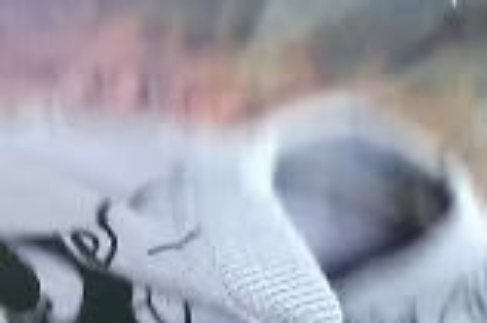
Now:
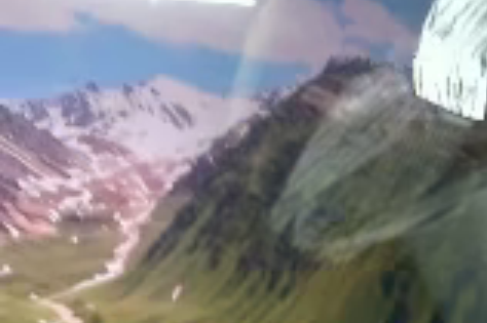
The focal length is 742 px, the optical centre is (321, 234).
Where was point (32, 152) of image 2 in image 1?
out of view
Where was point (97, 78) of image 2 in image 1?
out of view
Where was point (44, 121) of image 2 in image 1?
out of view
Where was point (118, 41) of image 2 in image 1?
out of view
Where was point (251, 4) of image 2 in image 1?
out of view
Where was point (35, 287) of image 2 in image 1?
out of view
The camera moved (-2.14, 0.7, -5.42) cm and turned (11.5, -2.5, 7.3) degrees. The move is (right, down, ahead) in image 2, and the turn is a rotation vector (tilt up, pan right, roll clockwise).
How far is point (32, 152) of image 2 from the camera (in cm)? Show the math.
Same point in image 1: out of view, so can't triangulate
Depth by eye ~ 55.0 cm
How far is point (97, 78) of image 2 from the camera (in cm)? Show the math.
Same point in image 1: out of view, so can't triangulate
Depth by eye ~ 61.7 cm
